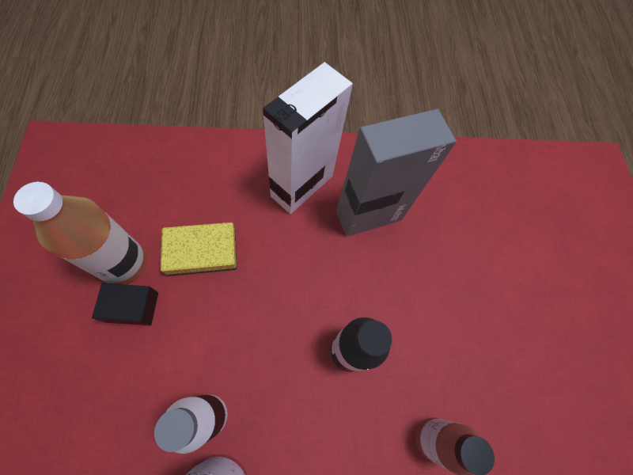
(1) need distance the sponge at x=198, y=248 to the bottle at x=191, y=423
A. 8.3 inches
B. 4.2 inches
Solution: A
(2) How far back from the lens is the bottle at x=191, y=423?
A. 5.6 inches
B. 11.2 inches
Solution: B
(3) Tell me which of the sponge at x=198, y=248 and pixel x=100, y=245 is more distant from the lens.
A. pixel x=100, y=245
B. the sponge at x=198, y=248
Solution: B
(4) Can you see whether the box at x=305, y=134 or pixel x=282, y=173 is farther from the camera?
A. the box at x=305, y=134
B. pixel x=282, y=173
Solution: B
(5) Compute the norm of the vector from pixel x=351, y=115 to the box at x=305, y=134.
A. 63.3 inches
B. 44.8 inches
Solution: B
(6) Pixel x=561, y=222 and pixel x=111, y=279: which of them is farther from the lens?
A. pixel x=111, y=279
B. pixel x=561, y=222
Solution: B
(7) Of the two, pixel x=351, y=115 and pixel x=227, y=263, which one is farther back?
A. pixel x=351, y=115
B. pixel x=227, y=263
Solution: A
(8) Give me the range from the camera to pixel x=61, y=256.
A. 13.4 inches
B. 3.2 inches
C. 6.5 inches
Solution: A
